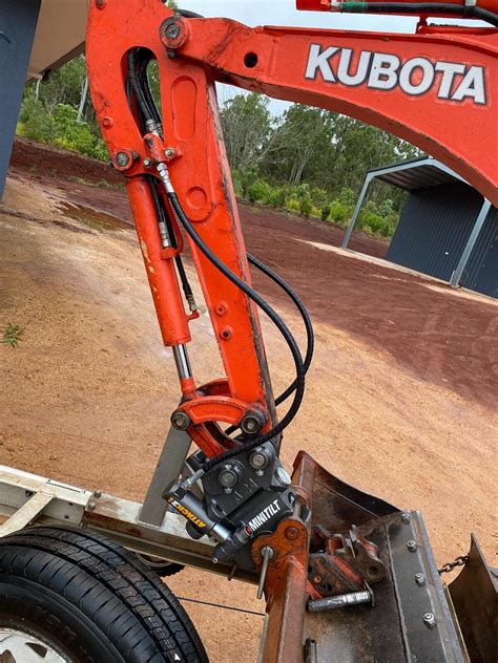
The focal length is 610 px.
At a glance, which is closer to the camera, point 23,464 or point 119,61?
point 119,61

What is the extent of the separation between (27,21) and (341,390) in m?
5.68

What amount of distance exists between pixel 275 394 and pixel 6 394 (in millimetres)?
2641

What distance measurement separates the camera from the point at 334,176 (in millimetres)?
55969

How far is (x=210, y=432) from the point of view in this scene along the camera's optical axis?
2250mm

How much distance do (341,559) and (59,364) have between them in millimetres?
3368

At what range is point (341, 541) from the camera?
259 cm

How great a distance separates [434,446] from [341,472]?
1.56m

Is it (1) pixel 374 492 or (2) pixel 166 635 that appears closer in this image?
(2) pixel 166 635

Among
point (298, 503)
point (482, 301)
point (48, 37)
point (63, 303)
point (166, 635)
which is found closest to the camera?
point (166, 635)

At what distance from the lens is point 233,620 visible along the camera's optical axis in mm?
3096

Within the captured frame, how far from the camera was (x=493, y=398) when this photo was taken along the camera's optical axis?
835 centimetres

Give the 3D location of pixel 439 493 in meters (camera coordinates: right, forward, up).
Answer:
(1.58, 5.07, -1.35)

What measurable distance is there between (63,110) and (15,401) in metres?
32.3

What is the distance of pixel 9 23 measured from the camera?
7109 mm

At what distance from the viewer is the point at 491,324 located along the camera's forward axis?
14.3m

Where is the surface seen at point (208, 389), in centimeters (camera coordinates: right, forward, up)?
(-15, 228, -22)

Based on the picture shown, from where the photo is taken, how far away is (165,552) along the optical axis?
2.50m

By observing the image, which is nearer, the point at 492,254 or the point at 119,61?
the point at 119,61

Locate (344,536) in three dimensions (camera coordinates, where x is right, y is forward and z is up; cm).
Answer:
(41, 263, -88)

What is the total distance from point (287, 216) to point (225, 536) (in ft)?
101

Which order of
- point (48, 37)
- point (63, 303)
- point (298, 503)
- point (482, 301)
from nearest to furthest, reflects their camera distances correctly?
1. point (298, 503)
2. point (63, 303)
3. point (48, 37)
4. point (482, 301)

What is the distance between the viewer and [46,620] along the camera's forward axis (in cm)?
181
